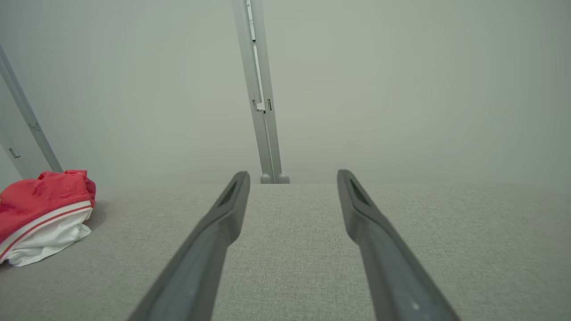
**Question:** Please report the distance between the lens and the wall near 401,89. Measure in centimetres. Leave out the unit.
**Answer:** 60.6

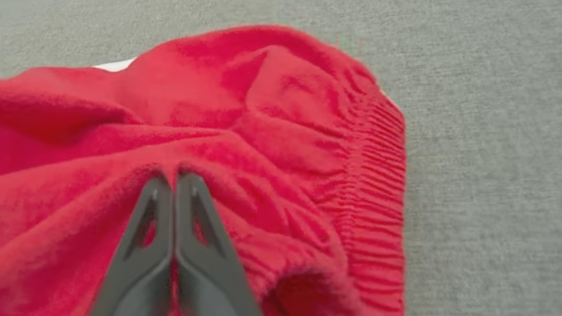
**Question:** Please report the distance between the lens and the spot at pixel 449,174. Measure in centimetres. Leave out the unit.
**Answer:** 18.5

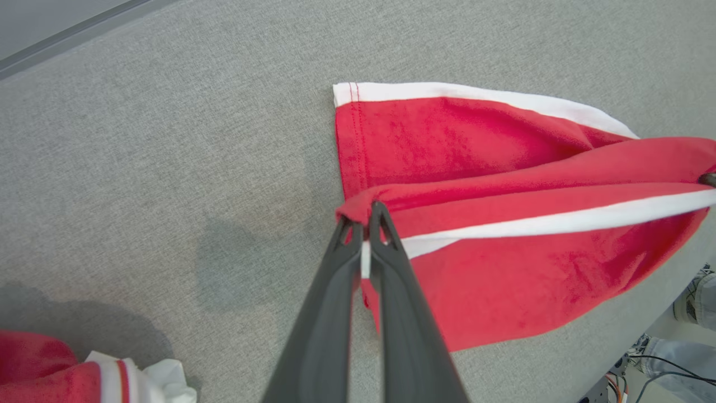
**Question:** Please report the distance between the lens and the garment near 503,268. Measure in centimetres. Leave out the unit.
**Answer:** 21.5

